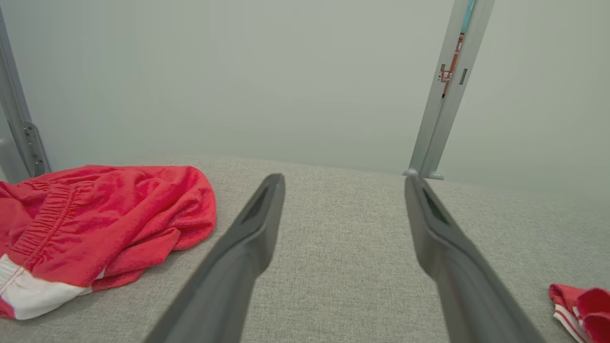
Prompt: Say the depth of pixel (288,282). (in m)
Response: Maybe 0.250 meters.

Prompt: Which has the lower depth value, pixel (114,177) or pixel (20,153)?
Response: Pixel (114,177), I think.

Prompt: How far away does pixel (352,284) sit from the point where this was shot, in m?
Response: Somewhere near 0.251 meters.

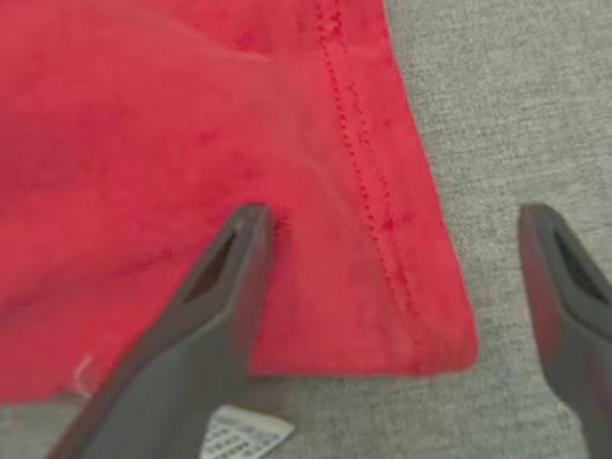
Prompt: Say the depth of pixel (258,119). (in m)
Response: Maybe 0.118 meters.

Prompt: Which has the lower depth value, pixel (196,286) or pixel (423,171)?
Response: Pixel (196,286), I think.

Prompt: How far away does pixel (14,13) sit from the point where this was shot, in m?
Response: Somewhere near 0.115 meters.

